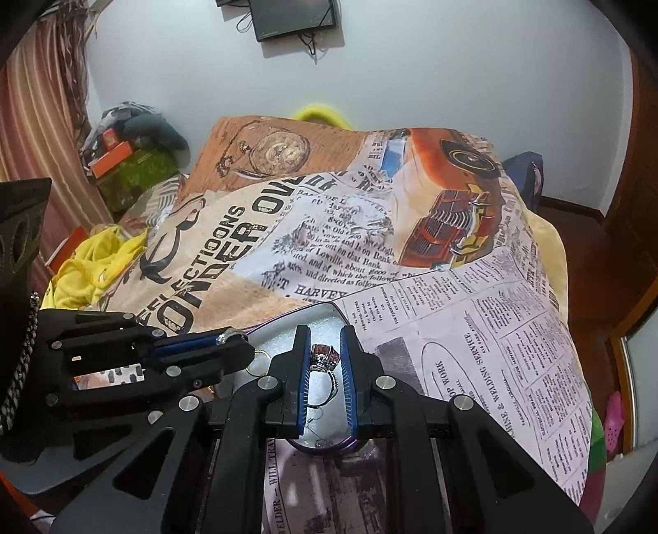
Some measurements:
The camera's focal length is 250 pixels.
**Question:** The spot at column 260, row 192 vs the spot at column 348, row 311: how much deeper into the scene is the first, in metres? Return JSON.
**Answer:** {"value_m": 0.116}

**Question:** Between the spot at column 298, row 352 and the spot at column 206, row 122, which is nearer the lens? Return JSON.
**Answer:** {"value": "spot at column 298, row 352"}

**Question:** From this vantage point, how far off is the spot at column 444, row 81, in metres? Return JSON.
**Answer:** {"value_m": 0.852}

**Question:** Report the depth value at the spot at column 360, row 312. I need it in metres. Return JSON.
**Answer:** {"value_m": 0.198}

